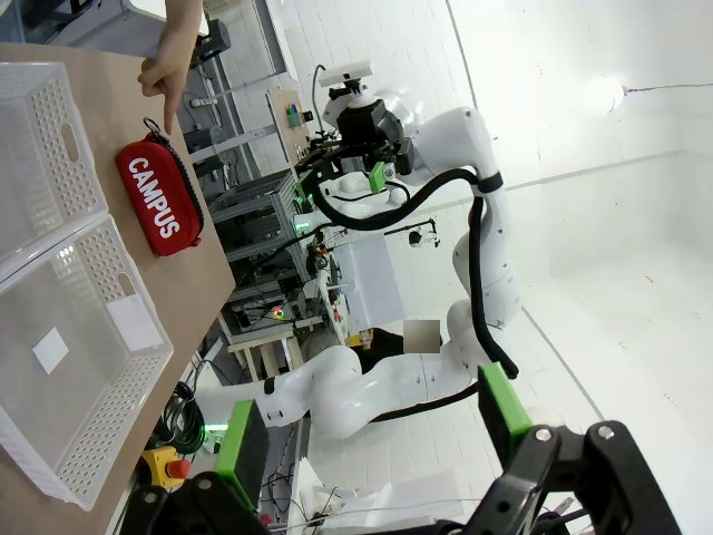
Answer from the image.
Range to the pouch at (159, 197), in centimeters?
The depth is 60 cm.
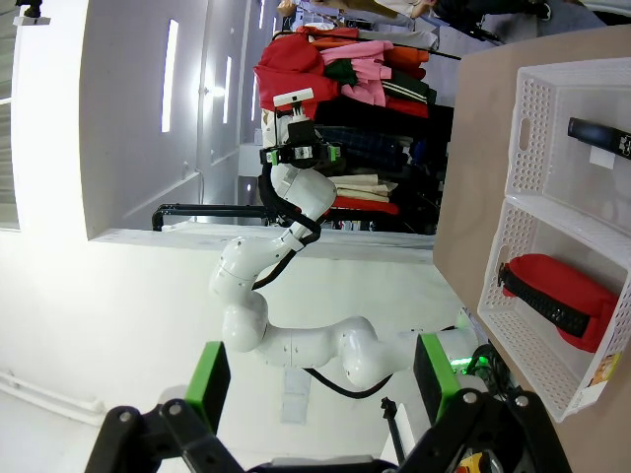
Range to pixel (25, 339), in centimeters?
The depth is 215 cm.
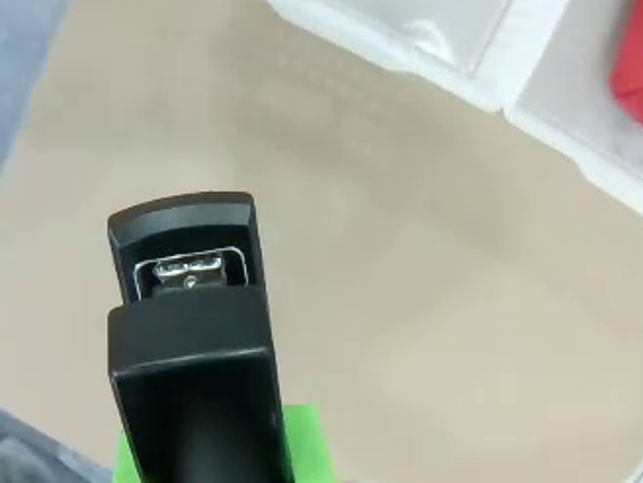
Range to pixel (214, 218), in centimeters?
The depth is 14 cm.
